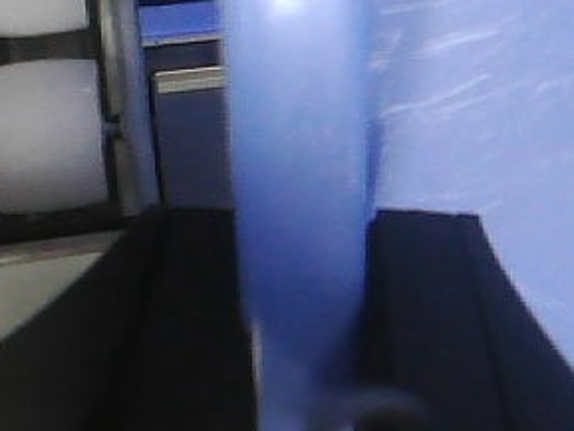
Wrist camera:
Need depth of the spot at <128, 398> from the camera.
82 millimeters
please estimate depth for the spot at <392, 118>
156 millimeters
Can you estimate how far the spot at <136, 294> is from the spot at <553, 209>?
99 millimeters
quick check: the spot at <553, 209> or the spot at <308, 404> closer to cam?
the spot at <308, 404>
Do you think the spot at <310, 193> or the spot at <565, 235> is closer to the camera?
the spot at <310, 193>
